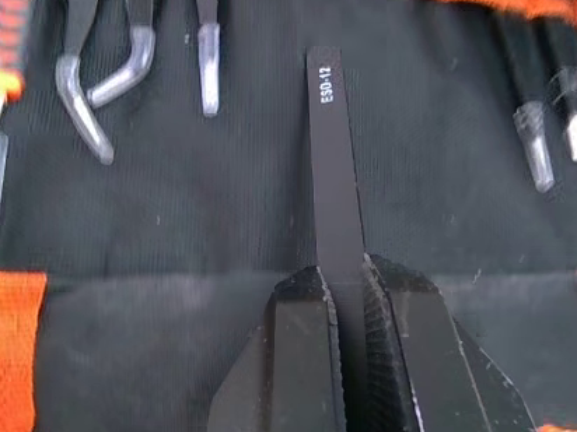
### what depth is the spot at (69, 18) at
[1] 226 mm
[2] 714 mm
[3] 402 mm
[4] 127 mm
[4]

### Distance between the spot at (151, 387) and the tweezers located at (332, 155) please
[1] 28 mm
[2] 59 mm
[3] 13 mm
[2]

### Range to the spot at (39, 182)?
[1] 250 mm
[2] 56 mm
[3] 531 mm
[4] 118 mm
[4]

### which is nearer, the spot at (151, 387) or the spot at (432, 204)
[1] the spot at (151, 387)
[2] the spot at (432, 204)
[1]

### Tell me how far into the scene the tweezers located at (332, 155) sits, measured from the camera.
[1] 117 mm
[2] 220 mm
[1]

### Give me the depth of the spot at (560, 380).
[1] 56 mm
[2] 118 mm
[2]

### I'd like the distance from the camera to the spot at (349, 115).
[1] 81 mm
[2] 226 mm
[3] 135 mm
[4] 49 mm
[3]

